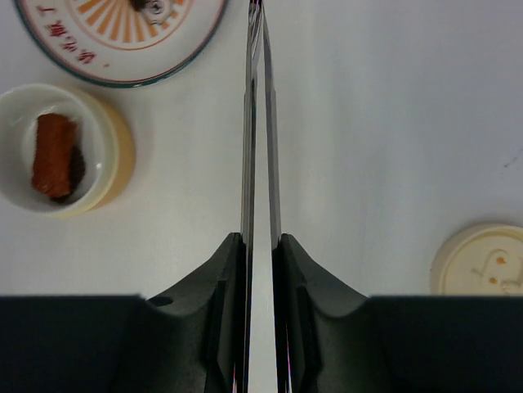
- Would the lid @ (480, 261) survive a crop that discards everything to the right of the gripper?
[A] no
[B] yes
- A
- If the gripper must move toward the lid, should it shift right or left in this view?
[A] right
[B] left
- A
